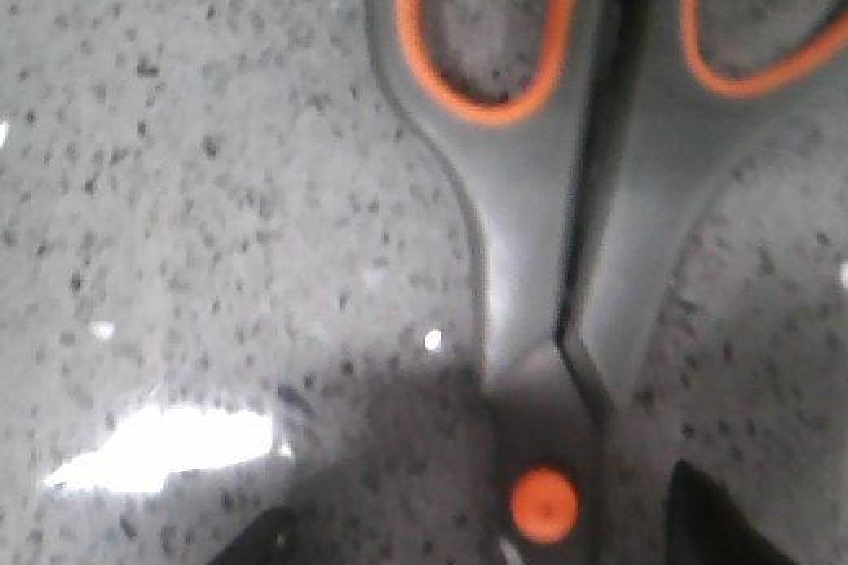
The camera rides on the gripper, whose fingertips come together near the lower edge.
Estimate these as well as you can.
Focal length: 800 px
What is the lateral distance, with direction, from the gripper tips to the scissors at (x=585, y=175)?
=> 1.2 centimeters to the right
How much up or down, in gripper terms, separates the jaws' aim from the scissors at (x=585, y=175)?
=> 5.3 centimeters up
